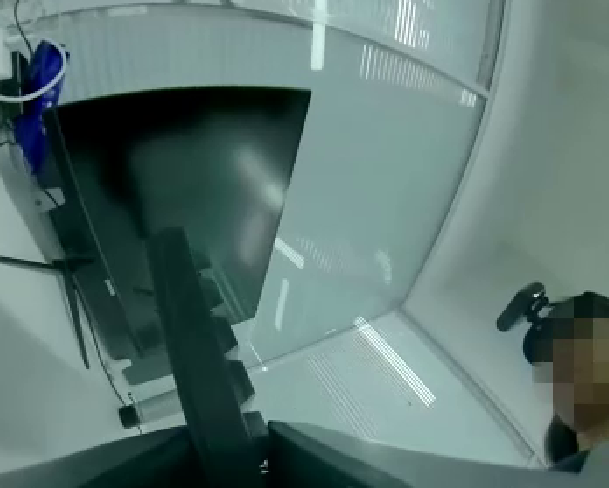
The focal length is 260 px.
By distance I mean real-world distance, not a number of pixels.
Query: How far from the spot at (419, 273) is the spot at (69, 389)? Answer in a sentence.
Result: The distance of the spot at (69, 389) from the spot at (419, 273) is about 167.9 cm.
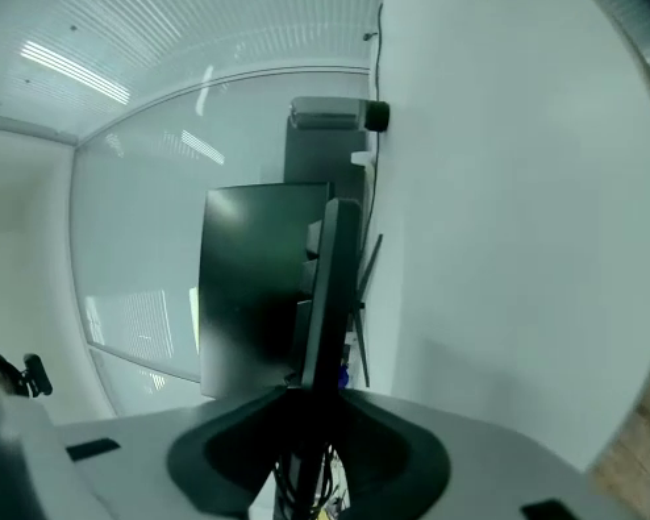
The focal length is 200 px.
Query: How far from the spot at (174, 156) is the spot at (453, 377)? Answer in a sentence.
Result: The distance of the spot at (453, 377) from the spot at (174, 156) is about 96.7 cm.
